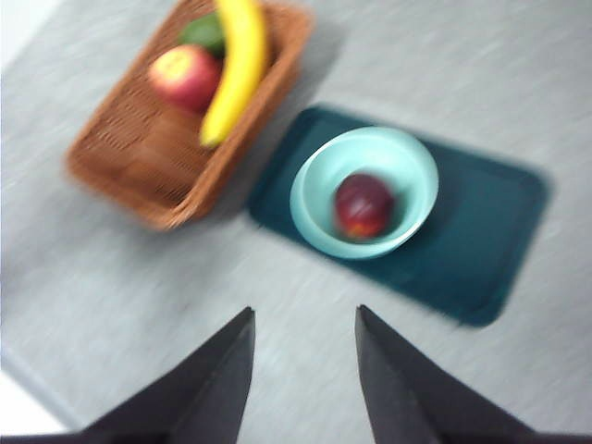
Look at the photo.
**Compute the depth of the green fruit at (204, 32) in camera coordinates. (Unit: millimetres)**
Depth: 496 millimetres.

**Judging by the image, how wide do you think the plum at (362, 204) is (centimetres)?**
5.2 centimetres

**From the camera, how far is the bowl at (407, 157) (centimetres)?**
About 38.1 centimetres from the camera.

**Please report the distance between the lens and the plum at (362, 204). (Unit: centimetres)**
It's about 35.8 centimetres away.

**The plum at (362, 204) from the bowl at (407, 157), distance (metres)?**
Close to 0.067 metres.

